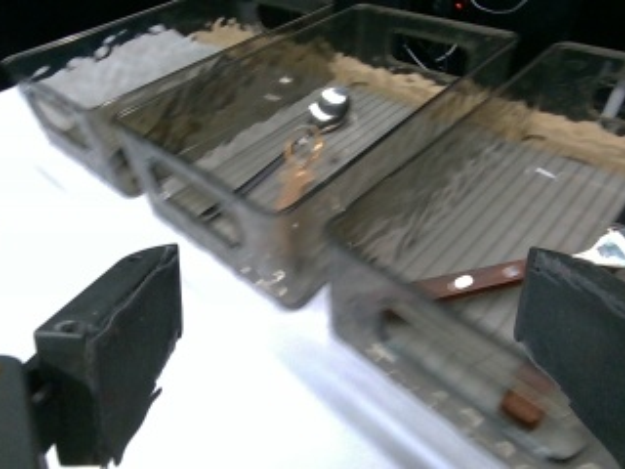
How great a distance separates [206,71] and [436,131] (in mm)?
176

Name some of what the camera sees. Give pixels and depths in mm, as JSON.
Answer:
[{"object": "fork", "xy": [620, 245], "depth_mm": 248}]

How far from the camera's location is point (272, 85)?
0.358 meters

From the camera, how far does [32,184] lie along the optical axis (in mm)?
356

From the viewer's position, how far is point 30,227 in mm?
317

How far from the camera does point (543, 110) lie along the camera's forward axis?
327 millimetres

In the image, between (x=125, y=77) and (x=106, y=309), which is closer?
(x=106, y=309)

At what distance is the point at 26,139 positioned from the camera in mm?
411

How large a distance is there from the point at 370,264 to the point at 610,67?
252 millimetres

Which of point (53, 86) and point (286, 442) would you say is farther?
point (53, 86)

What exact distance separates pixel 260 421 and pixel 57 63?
1.209 ft

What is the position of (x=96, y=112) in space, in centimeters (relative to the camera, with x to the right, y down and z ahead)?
(-14.3, -8.1, 27.8)

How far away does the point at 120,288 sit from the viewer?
0.070 metres

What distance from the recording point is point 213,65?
1.069ft

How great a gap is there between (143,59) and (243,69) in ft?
0.578

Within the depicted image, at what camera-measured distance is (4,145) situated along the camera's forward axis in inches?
15.96

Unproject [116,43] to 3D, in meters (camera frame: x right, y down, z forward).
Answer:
(-0.194, -0.188, 0.414)

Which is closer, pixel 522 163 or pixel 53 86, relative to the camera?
pixel 522 163
